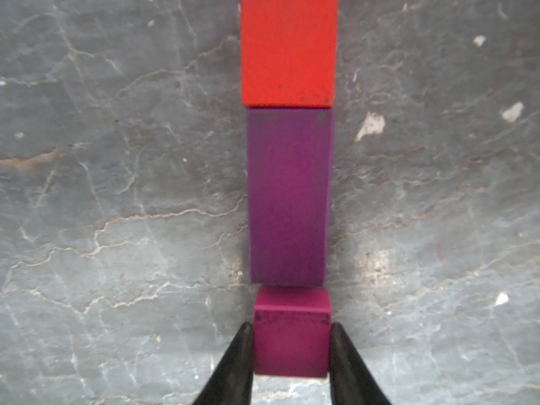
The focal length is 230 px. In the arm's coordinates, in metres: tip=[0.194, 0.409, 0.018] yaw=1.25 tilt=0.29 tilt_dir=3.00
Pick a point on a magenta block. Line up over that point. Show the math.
Magenta block: pixel (291, 324)
Where the gripper would land: (298, 332)
Error right in the image ~ -0.002 m
Error up in the image ~ 0.013 m
Image right, in the arm's axes = (cos(yaw), sin(yaw)) = (cos(1.25), sin(1.25)) = (0.315, 0.949)
Image up, in the arm's axes = (-sin(yaw), cos(yaw)) = (-0.949, 0.315)
Move = error right * image right + error up * image up = -0.002 * (0.315, 0.949) + 0.013 * (-0.949, 0.315) = (-0.013, 0.002) m
New position = tip + move = (0.194, 0.409) + (-0.013, 0.002) = (0.181, 0.411) m
Length of the move = sqrt((-0.013)**2 + 0.002**2) = 0.013 m
Already lined up (within 0.02 m)? 0.013 < 0.02, so yes
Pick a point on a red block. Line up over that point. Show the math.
Red block: pixel (287, 28)
Where the gripper would land: (298, 332)
Error right in the image ~ -0.003 m
Error up in the image ~ 0.102 m
Image right, in the arm's axes = (cos(yaw), sin(yaw)) = (cos(1.25), sin(1.25)) = (0.315, 0.949)
Image up, in the arm's axes = (-sin(yaw), cos(yaw)) = (-0.949, 0.315)
Move = error right * image right + error up * image up = -0.003 * (0.315, 0.949) + 0.102 * (-0.949, 0.315) = (-0.098, 0.029) m
New position = tip + move = (0.194, 0.409) + (-0.098, 0.029) = (0.096, 0.438) m
Length of the move = sqrt((-0.098)**2 + 0.029**2) = 0.102 m
Already lined up (within 0.02 m)? 0.102 >= 0.02, so no
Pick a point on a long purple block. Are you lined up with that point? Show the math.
Long purple block: pixel (289, 134)
Where the gripper would land: (298, 332)
Error right in the image ~ -0.002 m
Error up in the image ~ 0.074 m
Image right, in the arm's axes = (cos(yaw), sin(yaw)) = (cos(1.25), sin(1.25)) = (0.315, 0.949)
Image up, in the arm's axes = (-sin(yaw), cos(yaw)) = (-0.949, 0.315)
Move = error right * image right + error up * image up = -0.002 * (0.315, 0.949) + 0.074 * (-0.949, 0.315) = (-0.071, 0.021) m
New position = tip + move = (0.194, 0.409) + (-0.071, 0.021) = (0.123, 0.430) m
Length of the move = sqrt((-0.071)**2 + 0.021**2) = 0.074 m
Lined up (within 0.02 m)? 0.074 >= 0.02, so no
